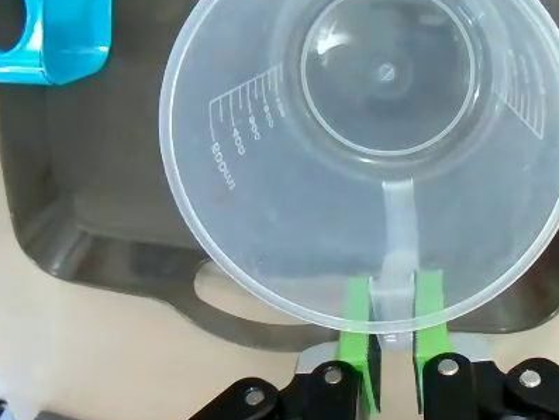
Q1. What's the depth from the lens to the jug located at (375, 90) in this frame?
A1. 201 millimetres or so.

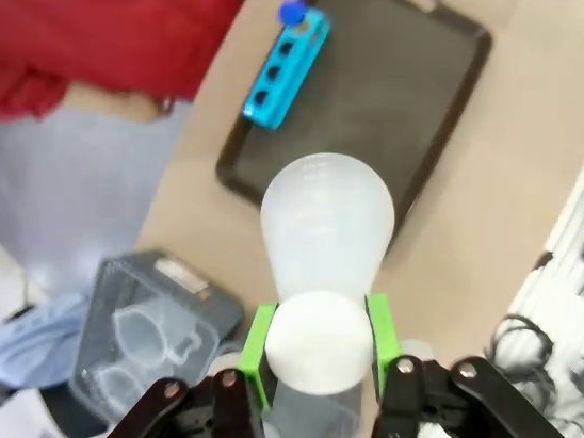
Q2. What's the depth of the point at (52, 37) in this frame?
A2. 414 millimetres or so.

